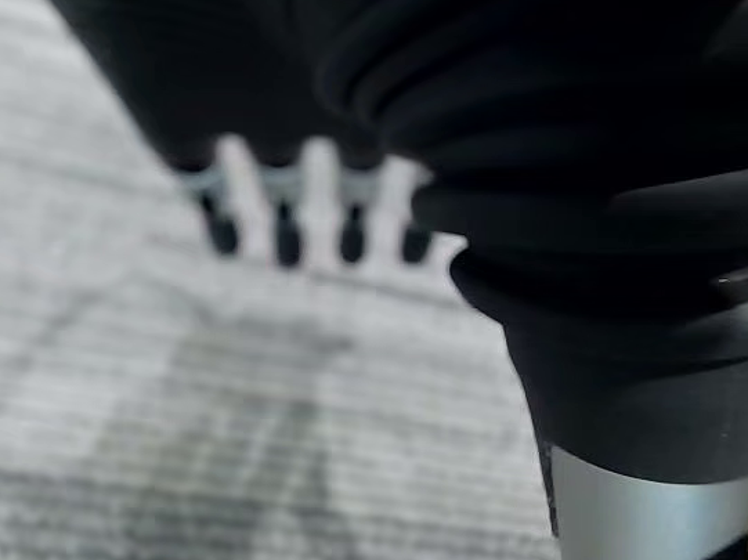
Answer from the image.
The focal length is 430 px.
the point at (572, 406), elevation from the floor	122 millimeters
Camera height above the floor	181 millimeters
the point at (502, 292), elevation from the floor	130 millimeters
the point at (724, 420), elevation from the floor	133 millimeters
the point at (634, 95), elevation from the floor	157 millimeters
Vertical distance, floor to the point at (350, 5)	149 millimeters
